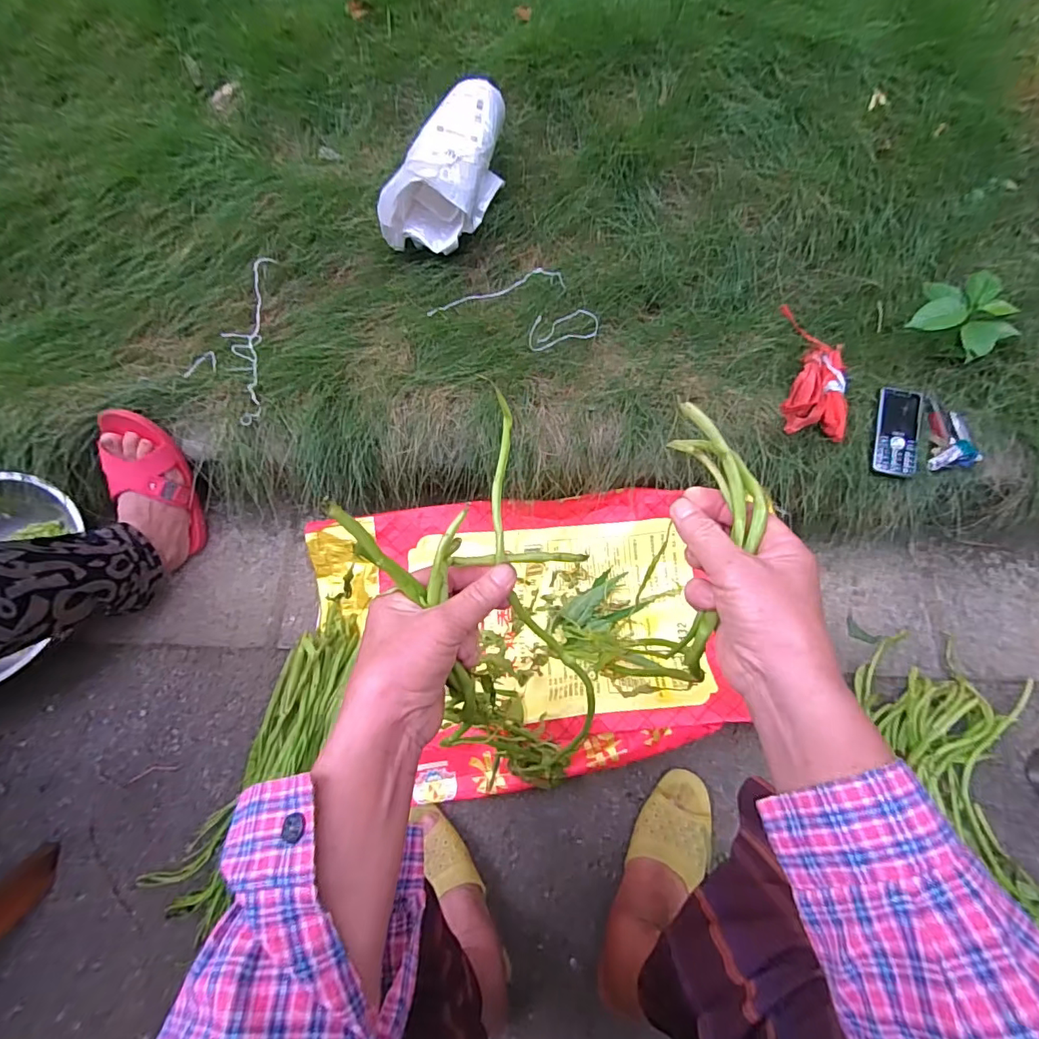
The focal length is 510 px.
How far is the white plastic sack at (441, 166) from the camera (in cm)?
83.8
